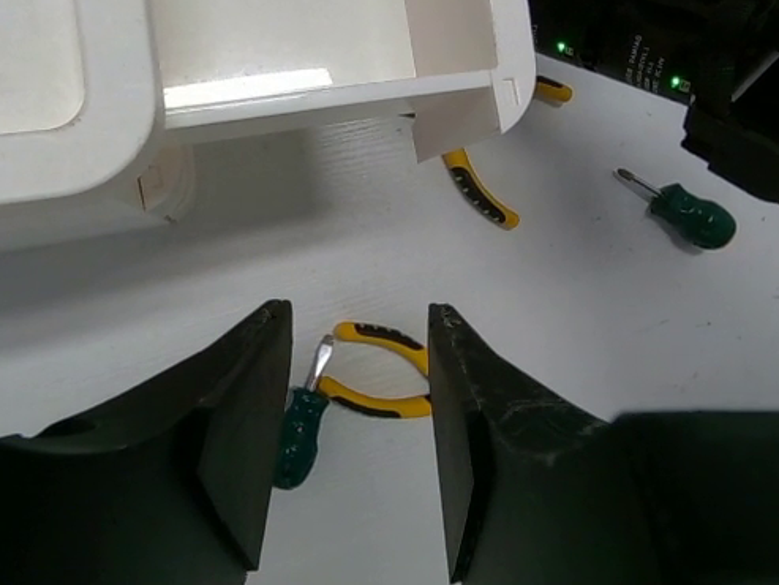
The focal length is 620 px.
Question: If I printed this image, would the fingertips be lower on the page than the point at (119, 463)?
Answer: no

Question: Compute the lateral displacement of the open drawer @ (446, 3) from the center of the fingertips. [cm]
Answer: 2.8 centimetres right

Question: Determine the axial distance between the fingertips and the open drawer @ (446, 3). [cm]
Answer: 12.4 centimetres

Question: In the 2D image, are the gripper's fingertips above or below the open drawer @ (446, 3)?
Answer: below

